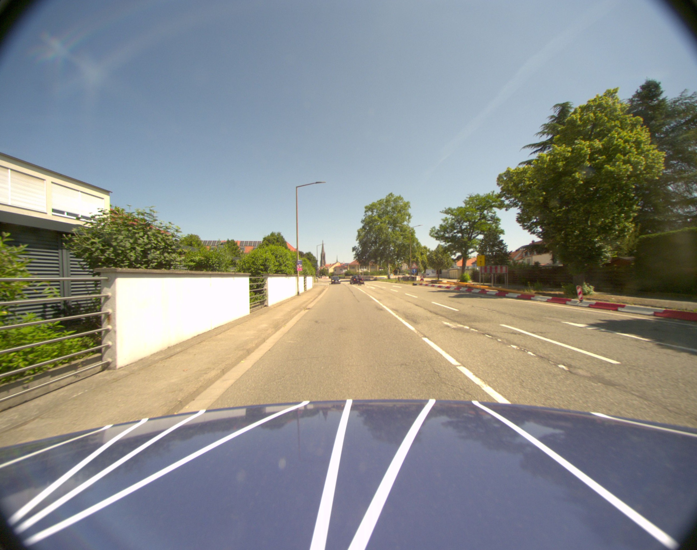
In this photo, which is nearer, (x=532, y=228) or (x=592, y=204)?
(x=592, y=204)

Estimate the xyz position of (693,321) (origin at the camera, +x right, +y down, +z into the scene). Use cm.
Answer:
(966, 123, 688)

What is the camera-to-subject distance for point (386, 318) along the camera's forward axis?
29.6 feet

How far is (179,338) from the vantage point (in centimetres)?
537

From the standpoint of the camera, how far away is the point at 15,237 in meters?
4.56

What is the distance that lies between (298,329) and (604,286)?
2212 centimetres

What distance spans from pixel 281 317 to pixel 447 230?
33841 mm

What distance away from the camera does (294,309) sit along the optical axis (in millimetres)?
11989

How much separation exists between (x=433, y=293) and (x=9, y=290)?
18740 millimetres

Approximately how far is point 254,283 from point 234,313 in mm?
3725

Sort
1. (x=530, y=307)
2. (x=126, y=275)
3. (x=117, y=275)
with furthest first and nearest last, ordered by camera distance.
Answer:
(x=530, y=307)
(x=126, y=275)
(x=117, y=275)

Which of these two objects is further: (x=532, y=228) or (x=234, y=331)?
(x=532, y=228)

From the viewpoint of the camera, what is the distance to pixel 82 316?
522 cm

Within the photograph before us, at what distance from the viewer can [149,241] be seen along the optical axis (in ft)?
16.5

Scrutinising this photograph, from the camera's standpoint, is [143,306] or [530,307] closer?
[143,306]

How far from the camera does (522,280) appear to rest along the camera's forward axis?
26930 millimetres

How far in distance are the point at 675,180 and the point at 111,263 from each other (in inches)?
1380

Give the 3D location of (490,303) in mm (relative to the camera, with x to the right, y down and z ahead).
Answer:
(7041, 1268, 12268)

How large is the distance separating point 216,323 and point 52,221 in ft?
67.8

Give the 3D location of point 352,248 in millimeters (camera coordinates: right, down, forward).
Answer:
(761, -8218, 67502)

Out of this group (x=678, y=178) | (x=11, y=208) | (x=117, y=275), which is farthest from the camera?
(x=678, y=178)

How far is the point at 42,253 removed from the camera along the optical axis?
16.3ft

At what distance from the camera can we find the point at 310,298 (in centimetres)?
1765
